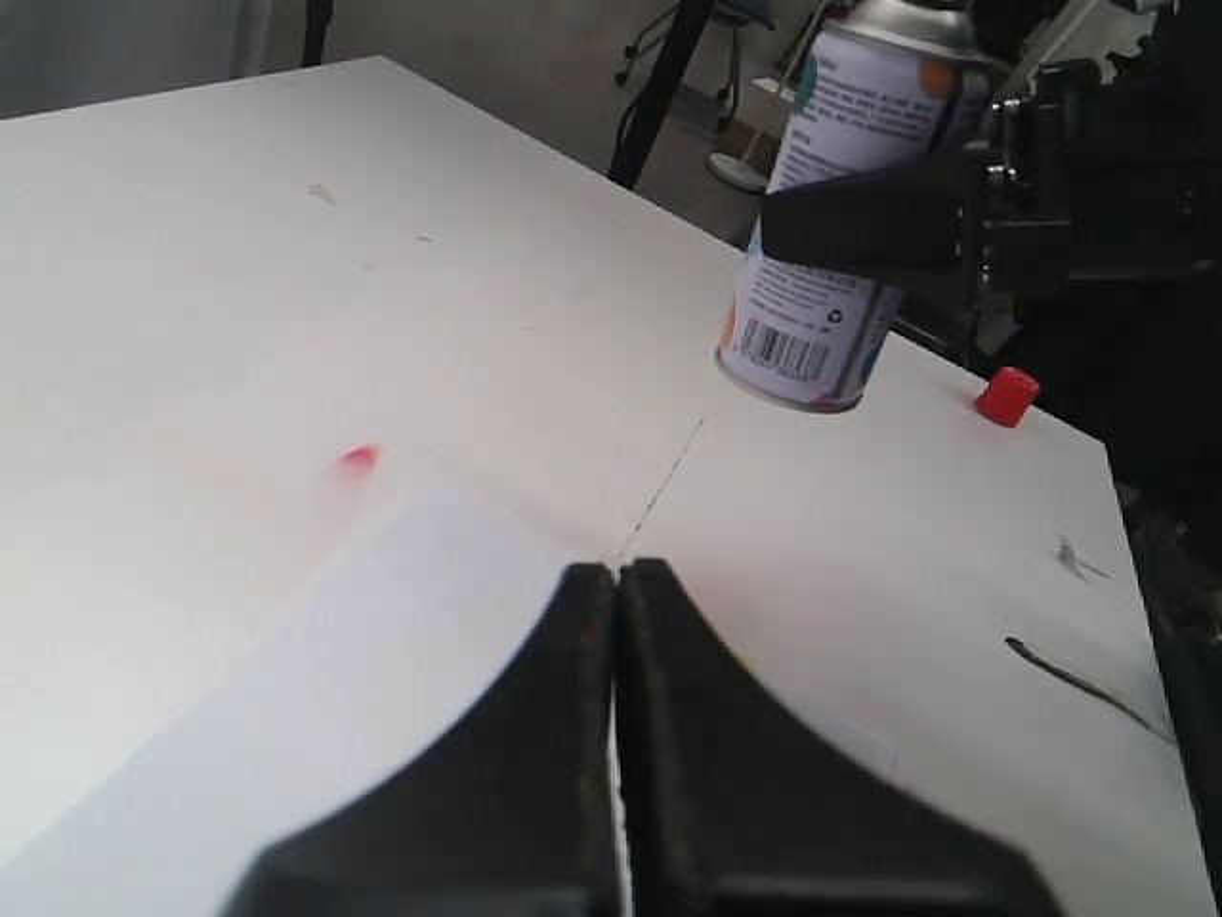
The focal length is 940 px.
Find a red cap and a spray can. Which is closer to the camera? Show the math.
Red cap: at (1007, 392), depth ≈ 71.5 cm
Spray can: at (791, 329), depth ≈ 28.2 cm
Depths: 28.2 < 71.5
Closer to the camera: spray can
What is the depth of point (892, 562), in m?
0.518
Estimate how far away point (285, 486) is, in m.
0.389
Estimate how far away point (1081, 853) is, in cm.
39.8
